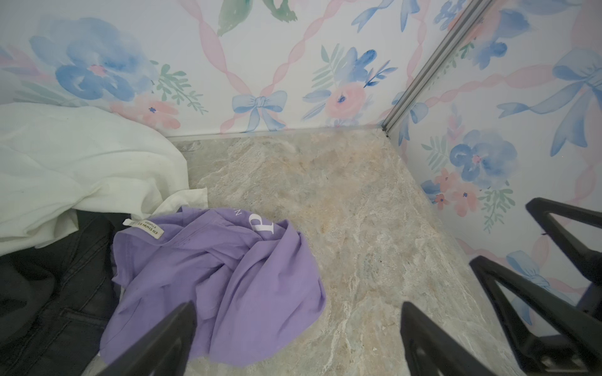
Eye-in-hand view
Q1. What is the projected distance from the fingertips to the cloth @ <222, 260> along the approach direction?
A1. About 21.8 centimetres

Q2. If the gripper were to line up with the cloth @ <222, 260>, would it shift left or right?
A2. Left

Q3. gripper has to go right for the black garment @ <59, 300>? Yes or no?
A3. No

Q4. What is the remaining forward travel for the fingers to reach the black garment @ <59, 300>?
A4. About 11.8 centimetres

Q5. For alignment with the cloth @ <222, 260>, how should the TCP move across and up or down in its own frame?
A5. 12.5 centimetres left, then 17.4 centimetres down

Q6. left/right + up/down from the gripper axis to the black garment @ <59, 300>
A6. 29.1 centimetres left, then 14.0 centimetres down

